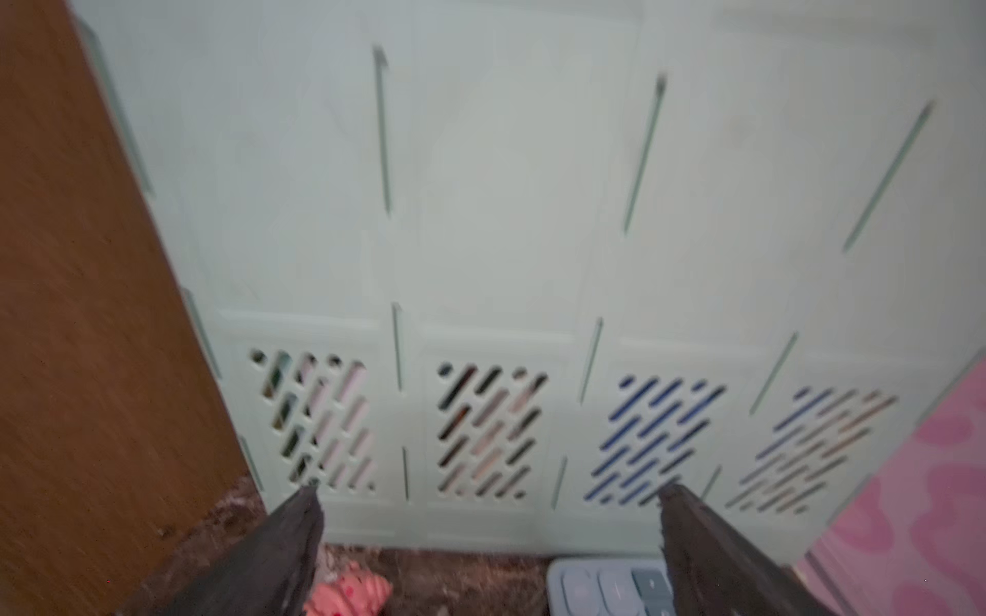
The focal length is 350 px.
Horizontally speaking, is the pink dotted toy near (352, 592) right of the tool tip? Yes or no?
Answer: no
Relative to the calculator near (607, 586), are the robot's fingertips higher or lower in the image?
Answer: higher
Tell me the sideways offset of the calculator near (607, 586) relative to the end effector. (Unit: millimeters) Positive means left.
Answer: -66
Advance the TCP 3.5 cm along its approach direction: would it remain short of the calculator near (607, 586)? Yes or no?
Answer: yes
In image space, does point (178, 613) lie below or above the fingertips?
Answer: below
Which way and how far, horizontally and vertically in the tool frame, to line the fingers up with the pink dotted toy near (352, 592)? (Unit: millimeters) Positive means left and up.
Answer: 70, -108
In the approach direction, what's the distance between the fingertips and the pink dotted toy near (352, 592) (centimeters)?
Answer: 3.2
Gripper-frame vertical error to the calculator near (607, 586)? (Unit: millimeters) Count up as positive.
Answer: -131
